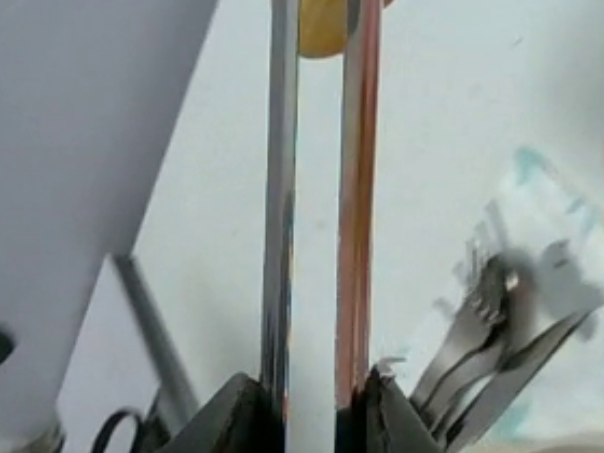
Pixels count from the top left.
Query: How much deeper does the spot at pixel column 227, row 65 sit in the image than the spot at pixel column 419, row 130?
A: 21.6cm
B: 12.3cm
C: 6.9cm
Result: A
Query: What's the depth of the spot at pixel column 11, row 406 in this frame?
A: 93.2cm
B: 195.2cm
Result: A
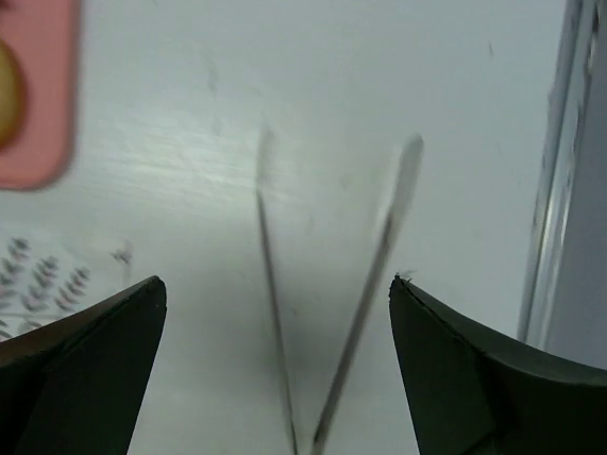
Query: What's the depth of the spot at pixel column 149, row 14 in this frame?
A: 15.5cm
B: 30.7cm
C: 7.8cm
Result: B
